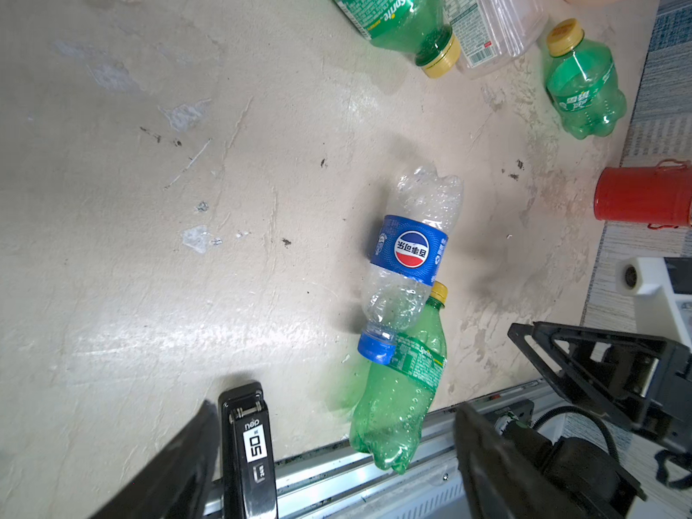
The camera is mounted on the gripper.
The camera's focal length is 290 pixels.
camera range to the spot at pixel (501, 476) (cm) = 7.5
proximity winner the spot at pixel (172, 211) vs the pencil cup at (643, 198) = spot at pixel (172, 211)
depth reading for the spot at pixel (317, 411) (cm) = 27.1
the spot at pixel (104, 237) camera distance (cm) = 16.0
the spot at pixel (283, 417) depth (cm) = 25.1
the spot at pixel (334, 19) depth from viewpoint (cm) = 21.1
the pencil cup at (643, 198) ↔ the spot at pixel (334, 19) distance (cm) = 56.9
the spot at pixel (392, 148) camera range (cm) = 26.2
